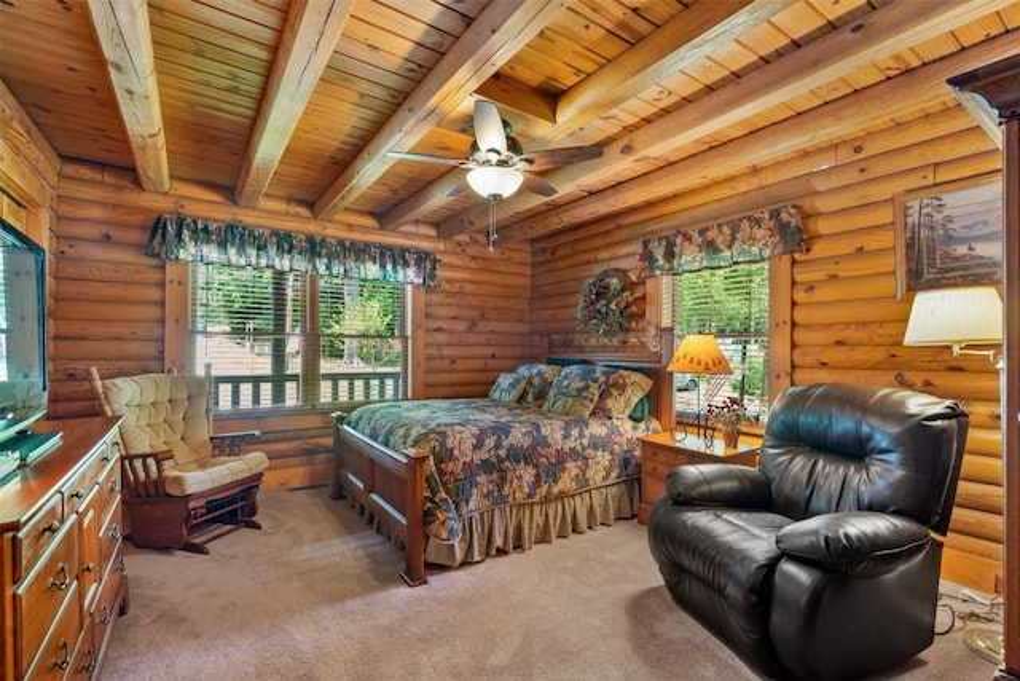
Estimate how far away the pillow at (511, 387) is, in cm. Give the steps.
Endpoints: (491, 387), (526, 387)
Physical size ≈ 32.2 cm
Size in pixels = 526 - 491 = 35 px
Focal length ≈ 490 px
Distance from the camera = focal length * physical size / size in pixels = 490 * 32.2 / 35 = 450.8 cm
